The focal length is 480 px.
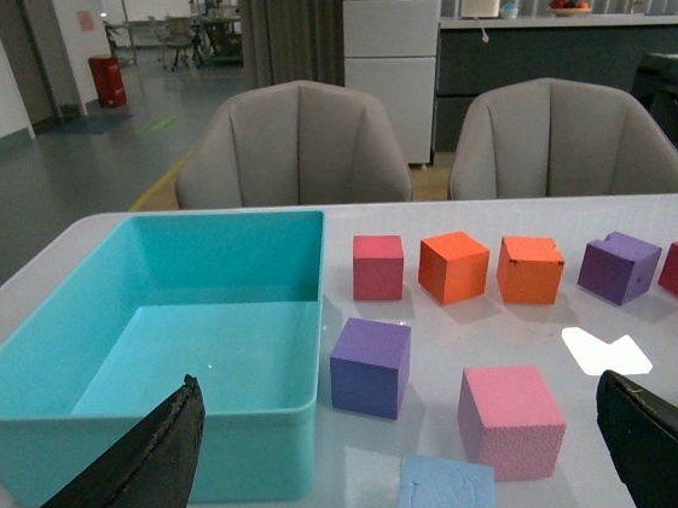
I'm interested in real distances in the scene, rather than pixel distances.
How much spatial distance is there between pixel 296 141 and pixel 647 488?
1038mm

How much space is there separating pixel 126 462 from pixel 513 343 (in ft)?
1.613

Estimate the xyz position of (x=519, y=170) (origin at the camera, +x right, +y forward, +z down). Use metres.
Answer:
(0.391, 1.051, -0.181)

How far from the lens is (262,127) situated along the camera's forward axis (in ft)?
3.457

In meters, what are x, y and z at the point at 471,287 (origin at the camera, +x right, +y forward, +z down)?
(0.160, 0.578, 0.041)

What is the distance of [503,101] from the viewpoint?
1.047 meters

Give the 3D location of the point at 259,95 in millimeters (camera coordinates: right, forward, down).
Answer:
(-173, 1061, -342)

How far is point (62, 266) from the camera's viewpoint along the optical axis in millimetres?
695

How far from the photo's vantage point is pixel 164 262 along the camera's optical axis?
603 millimetres

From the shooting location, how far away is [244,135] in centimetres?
105.0

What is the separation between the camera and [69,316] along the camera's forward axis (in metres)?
0.443

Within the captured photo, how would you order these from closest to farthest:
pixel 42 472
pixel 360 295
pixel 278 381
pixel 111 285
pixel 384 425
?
pixel 42 472, pixel 384 425, pixel 278 381, pixel 111 285, pixel 360 295

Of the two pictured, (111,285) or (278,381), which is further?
(111,285)

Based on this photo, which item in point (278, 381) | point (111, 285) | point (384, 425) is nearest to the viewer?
point (384, 425)

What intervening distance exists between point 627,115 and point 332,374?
0.956 meters

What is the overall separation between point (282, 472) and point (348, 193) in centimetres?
76.6

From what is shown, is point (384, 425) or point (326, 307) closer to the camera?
point (384, 425)

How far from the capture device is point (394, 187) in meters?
0.957

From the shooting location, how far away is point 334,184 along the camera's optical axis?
104.7 cm

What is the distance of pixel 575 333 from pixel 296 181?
0.707 metres

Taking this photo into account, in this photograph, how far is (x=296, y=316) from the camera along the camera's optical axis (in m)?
0.565

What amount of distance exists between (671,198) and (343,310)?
0.670 meters

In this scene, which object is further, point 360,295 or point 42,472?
point 360,295
